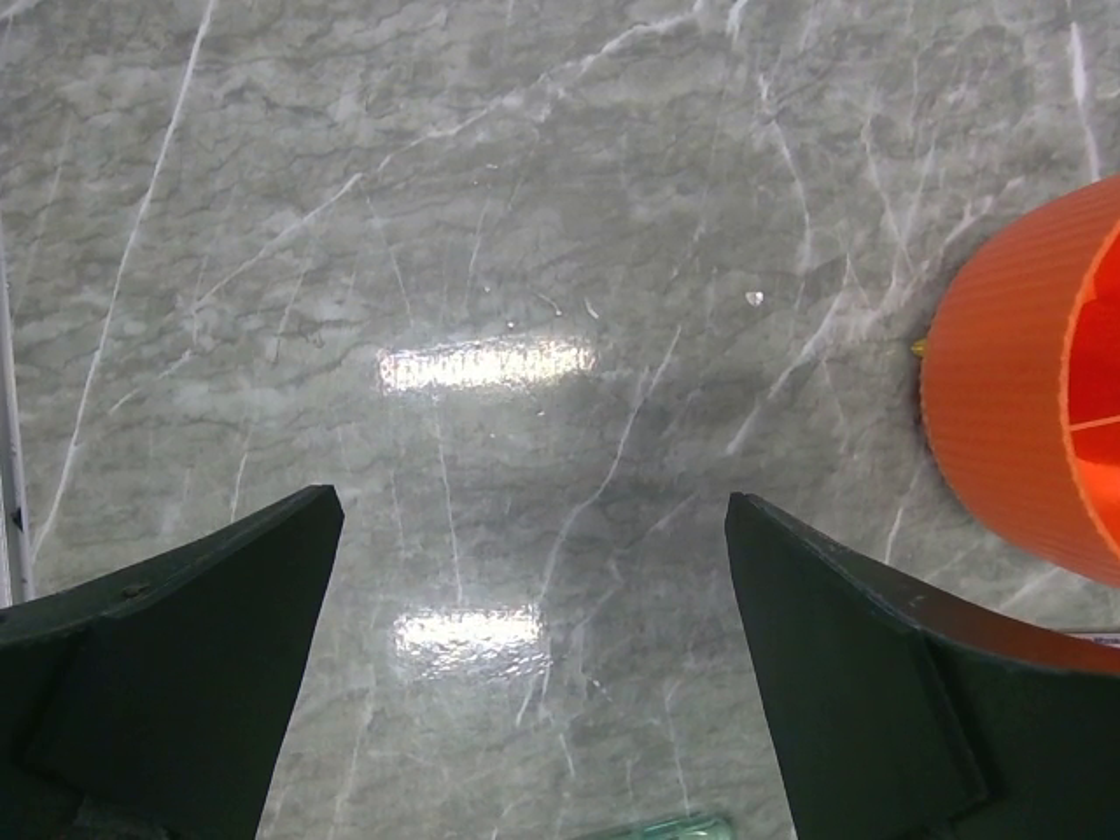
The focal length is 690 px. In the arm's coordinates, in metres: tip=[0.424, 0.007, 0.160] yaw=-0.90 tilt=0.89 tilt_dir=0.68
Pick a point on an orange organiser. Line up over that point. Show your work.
Orange organiser: at (1021, 368)
Where the gripper would land: (549, 468)
Offset right in the picture ≈ 0.147 m
Offset up in the picture ≈ 0.037 m
Picture right, in the arm's axes = (cos(yaw), sin(yaw)) = (cos(-0.90), sin(-0.90)) = (0.622, -0.783)
Picture up, in the arm's axes = (-sin(yaw), cos(yaw)) = (0.783, 0.622)
Move = offset right · picture right + offset up · picture up = 0.147 · (0.622, -0.783) + 0.037 · (0.783, 0.622) = (0.120, -0.092) m
Target = tip + move = (0.424, 0.007) + (0.120, -0.092) = (0.544, -0.085) m
Distance to move = √(0.120² + (-0.092)²) = 0.151 m
Lined up already (within 0.02 m)? 0.151 ≥ 0.02, so no
